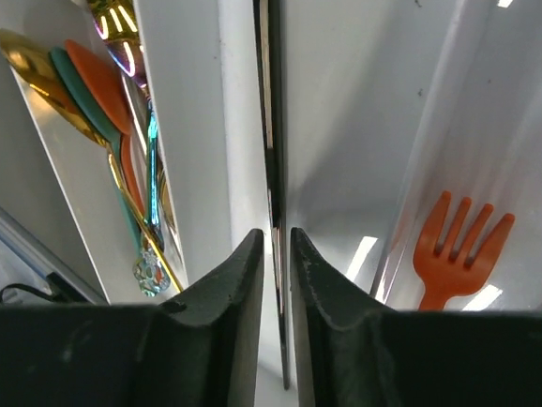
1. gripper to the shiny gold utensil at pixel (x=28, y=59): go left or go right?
Left.
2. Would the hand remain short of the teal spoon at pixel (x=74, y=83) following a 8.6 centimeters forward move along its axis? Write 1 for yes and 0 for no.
0
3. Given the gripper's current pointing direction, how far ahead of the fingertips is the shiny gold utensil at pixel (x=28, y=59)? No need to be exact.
4 centimeters.
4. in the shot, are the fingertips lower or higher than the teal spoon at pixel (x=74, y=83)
Lower.
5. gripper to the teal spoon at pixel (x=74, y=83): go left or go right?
Left.
